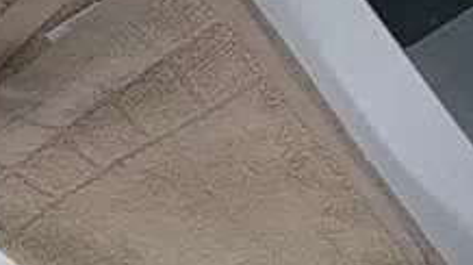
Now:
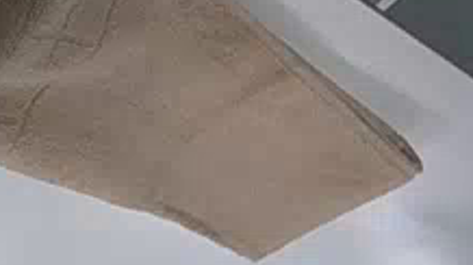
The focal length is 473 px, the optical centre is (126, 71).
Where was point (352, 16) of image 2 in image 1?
[350, 23]
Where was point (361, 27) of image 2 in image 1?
[358, 44]
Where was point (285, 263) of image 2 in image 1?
out of view
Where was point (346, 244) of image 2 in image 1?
out of view
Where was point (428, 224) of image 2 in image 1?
out of view
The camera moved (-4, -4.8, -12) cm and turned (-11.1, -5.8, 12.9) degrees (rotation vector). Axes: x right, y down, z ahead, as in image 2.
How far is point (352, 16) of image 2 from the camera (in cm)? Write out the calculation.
Same point in image 1: (350, 23)
Lens distortion: small
Without the rotation = (350, 23) rotated by (11.1, 5.8, -12.9) degrees = (396, -139)
Parallax in y = -139 − 16 = -155 px
Pixels from centre = -139 − 71 = -210 px
Depth = (focal length × move down − pixels from centre × move ahead) / parallax = (473 × (-4.8) − (-210) × (-12)) / (-155) = (-2270.4 − 2520) / (-155) = -4790.4 / (-155) = 30.9 cm
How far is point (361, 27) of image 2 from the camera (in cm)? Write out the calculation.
Same point in image 1: (358, 44)
Lens distortion: small
Without the rotation = (358, 44) rotated by (11.1, 5.8, -12.9) degrees = (408, -117)
Parallax in y = -117 − 27 = -144 px
Pixels from centre = -117 − 71 = -188 px
Depth = (focal length × move down − pixels from centre × move ahead) / parallax = (473 × (-4.8) − (-188) × (-12)) / (-144) = (-2270.4 − 2256) / (-144) = -4526.4 / (-144) = 31.4 cm
